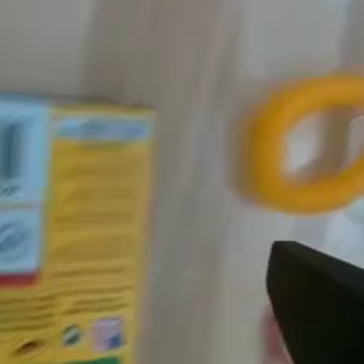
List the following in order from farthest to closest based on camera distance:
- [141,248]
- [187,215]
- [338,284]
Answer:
[187,215] → [141,248] → [338,284]

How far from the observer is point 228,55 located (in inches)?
6.59

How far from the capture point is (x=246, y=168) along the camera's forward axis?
177 millimetres

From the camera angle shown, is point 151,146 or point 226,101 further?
point 226,101

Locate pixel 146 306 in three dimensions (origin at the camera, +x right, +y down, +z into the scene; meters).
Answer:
(-0.011, 0.036, 0.163)

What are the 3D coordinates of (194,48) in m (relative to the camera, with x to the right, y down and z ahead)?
(0.003, -0.038, 0.160)

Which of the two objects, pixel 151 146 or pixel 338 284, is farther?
pixel 151 146

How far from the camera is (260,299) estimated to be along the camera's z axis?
189 millimetres

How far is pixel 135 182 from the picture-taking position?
142mm

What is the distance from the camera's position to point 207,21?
16.1 cm

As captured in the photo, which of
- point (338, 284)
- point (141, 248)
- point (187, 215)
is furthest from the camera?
point (187, 215)

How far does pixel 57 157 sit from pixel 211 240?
63 millimetres

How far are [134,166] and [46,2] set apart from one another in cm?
4.6

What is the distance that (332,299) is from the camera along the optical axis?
94 mm

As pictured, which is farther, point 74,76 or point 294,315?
point 74,76

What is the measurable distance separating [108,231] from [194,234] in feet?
0.122

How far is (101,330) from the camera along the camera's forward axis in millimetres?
142

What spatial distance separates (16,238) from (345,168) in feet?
0.394

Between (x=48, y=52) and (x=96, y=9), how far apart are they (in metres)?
0.017

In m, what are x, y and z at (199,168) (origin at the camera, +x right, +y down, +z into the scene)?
(0.004, -0.004, 0.167)

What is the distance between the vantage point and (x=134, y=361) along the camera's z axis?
0.535 ft

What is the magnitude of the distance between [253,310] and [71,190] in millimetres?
85

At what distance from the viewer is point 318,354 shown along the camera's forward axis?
0.098 meters
